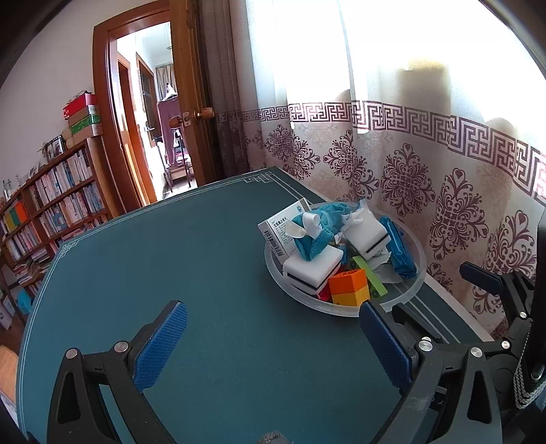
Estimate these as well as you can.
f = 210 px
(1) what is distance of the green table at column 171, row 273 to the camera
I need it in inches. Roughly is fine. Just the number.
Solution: 12
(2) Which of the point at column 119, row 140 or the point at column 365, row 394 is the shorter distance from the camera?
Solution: point at column 365, row 394
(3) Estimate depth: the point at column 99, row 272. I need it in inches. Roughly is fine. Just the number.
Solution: 12
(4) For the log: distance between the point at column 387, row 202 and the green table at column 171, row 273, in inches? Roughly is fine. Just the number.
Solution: 17
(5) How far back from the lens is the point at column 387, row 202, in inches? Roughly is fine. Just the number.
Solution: 15
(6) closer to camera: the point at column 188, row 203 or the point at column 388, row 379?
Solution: point at column 388, row 379
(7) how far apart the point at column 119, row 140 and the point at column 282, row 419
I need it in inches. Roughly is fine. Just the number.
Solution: 66
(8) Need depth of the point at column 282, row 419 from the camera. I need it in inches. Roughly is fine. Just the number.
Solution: 6
